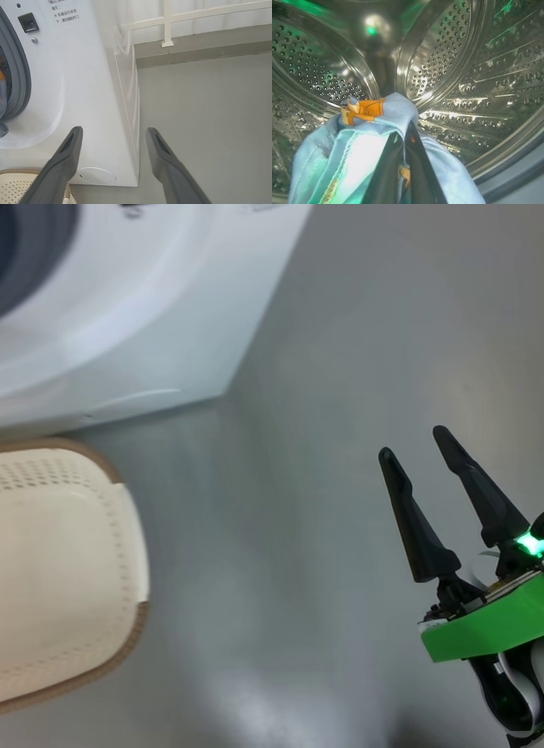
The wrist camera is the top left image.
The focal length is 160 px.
Prompt: farther from camera: pixel (181,65) or pixel (169,134)?
Response: pixel (181,65)

Prompt: Quick one: depth of pixel (102,104)? Use m.
Response: 0.237

Prompt: Please estimate how far pixel (124,71) lies from the railing seen at (166,17). Use m.
Response: 0.689

Prompt: How far does the camera sit from pixel (34,9)? Use m.
Response: 0.173

Prompt: How far away from the viewer does the railing seen at (166,17) sit? Use m.
Response: 0.852

Prompt: What is the direct line distance between pixel (62,62) and pixel (102,104)? Use m.
Response: 0.083

Prompt: How far away does pixel (62,62) sit from the point where this was shot? Use m.
Response: 0.198

